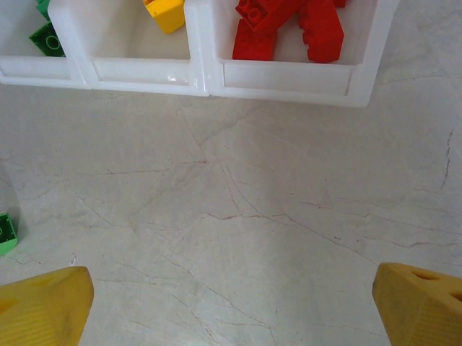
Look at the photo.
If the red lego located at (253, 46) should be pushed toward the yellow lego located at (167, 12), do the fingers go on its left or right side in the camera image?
Right

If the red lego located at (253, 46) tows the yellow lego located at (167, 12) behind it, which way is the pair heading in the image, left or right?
Right

